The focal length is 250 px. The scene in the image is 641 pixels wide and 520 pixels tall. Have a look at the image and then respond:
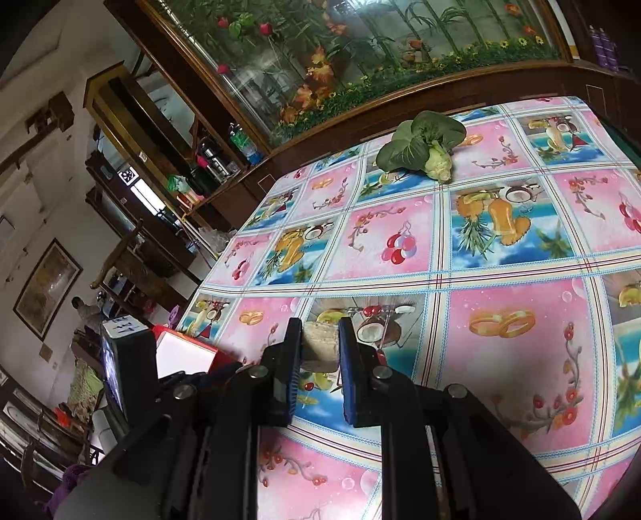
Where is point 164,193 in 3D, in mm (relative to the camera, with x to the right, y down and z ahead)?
(-1415, -653, 1893)

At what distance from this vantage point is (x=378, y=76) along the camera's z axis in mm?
897

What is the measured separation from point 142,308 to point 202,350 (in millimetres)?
4193

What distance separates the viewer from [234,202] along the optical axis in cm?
158.7

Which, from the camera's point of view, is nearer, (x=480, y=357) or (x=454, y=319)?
(x=480, y=357)

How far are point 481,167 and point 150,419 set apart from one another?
1.235 ft

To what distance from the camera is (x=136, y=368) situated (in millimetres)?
102

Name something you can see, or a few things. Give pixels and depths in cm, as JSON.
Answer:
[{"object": "beige chunk", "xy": [321, 344], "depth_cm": 11.1}]

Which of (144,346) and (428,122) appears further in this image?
(428,122)

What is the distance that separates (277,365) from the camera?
0.08m

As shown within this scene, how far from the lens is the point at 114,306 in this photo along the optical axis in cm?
264.5

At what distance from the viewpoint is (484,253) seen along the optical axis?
183 mm

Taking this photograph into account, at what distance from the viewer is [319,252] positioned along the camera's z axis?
33.0 cm

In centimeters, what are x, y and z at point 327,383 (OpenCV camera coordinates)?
(0.9, 10.2, 19.2)

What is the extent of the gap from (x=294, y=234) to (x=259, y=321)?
166 millimetres

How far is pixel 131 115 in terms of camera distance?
1.41 meters

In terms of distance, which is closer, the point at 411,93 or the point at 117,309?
the point at 411,93

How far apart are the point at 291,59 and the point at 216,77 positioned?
492 millimetres
